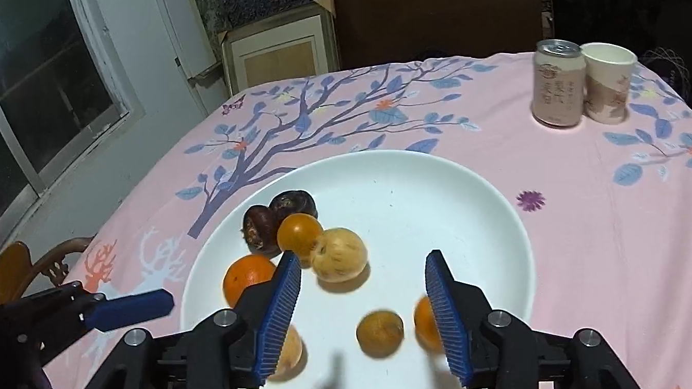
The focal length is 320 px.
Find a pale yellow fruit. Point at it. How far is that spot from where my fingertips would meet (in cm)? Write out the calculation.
Where the fingertips would meet: at (367, 265), depth ≈ 12.9 cm
Pale yellow fruit: at (340, 253), depth ≈ 20.4 cm
Forward = object depth - fingertip depth = 20.4 - 12.9 = 7.5 cm
Right of the fingertips ≈ -1.7 cm
Down from the fingertips ≈ 1.3 cm
Distance = √(forward² + right² + down²) = √(7.5² + (-1.7)² + 1.3²) = 7.8 cm
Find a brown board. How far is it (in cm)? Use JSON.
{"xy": [472, 9], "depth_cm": 102.4}
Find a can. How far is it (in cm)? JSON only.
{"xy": [558, 60], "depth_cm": 27.3}
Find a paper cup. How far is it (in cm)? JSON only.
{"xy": [610, 64], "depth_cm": 25.0}
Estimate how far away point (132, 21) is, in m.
0.999
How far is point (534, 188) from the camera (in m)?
0.261
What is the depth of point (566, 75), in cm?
27.4
